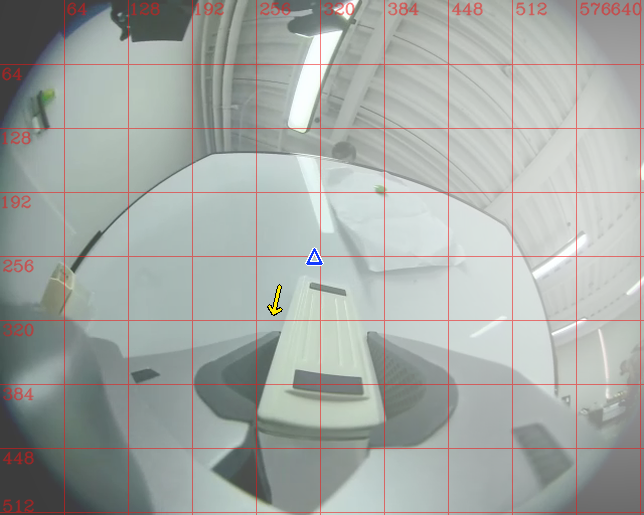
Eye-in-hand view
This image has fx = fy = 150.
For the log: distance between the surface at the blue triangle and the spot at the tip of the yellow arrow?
3.2 inches.
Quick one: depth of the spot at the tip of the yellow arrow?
5.4 inches.
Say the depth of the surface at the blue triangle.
7.2 inches.
